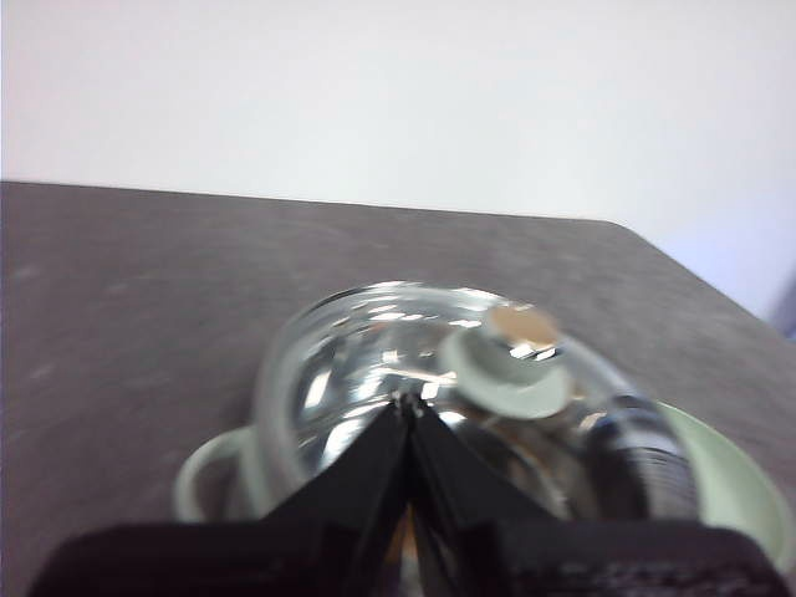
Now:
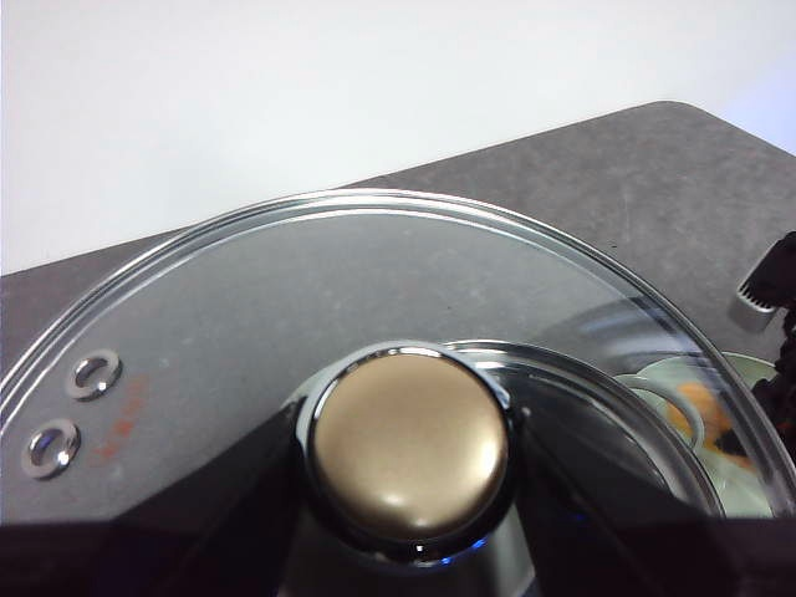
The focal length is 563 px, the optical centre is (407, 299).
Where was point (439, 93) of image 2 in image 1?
[433, 147]
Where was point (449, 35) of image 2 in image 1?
[455, 99]
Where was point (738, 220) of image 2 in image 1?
[666, 318]
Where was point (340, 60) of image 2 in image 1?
[359, 85]
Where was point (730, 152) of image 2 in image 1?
[662, 270]
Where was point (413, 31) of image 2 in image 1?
[427, 85]
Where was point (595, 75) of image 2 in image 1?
[562, 178]
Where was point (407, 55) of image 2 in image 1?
[416, 103]
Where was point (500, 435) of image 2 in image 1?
moved
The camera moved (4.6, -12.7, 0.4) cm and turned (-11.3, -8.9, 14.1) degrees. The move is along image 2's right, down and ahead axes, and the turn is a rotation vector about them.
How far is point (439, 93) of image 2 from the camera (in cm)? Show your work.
Same point in image 1: (433, 147)
Lens distortion: small
With the camera's turn undone = (433, 147) rotated by (11.3, 8.9, -14.1) degrees = (471, 4)
Disparity in y = 4 − 93 = -89 px
Pixels from centre = 4 − 299 = -295 px
Depth = (focal length × move down − pixels from centre × move ahead) / disparity = (563 × (-12.7) − (-295) × 0.4) / (-89) = (-7150.1 − (-118)) / (-89) = -7032.1 / (-89) = 79.0 cm
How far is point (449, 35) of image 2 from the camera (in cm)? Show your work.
Same point in image 1: (455, 99)
Lens distortion: small
With the camera's turn undone = (455, 99) rotated by (11.3, 8.9, -14.1) degrees = (482, -60)
Disparity in y = -60 − 35 = -95 px
Pixels from centre = -60 − 299 = -359 px
Depth = (focal length × move down − pixels from centre × move ahead) / disparity = (563 × (-12.7) − (-359) × 0.4) / (-95) = (-7150.1 − (-143.6)) / (-95) = -7006.5 / (-95) = 73.8 cm
